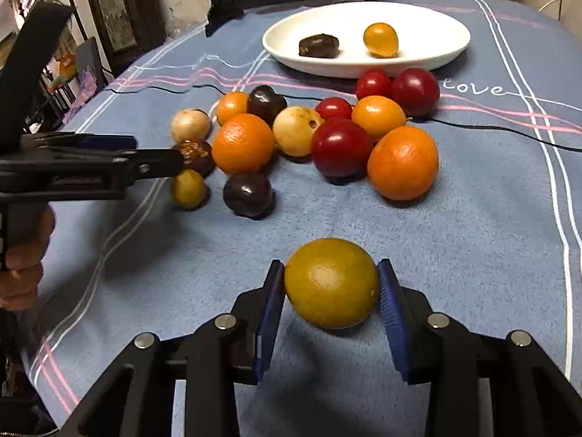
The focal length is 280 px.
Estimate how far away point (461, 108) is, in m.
0.215
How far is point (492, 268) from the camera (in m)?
0.132
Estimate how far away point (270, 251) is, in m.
0.158
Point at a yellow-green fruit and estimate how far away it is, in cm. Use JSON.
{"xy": [331, 283], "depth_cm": 10.3}
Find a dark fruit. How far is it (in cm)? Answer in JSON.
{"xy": [319, 46], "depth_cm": 28.0}
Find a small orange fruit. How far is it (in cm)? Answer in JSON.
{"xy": [381, 40], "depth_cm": 27.0}
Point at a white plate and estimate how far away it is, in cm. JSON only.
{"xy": [437, 32], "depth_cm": 31.3}
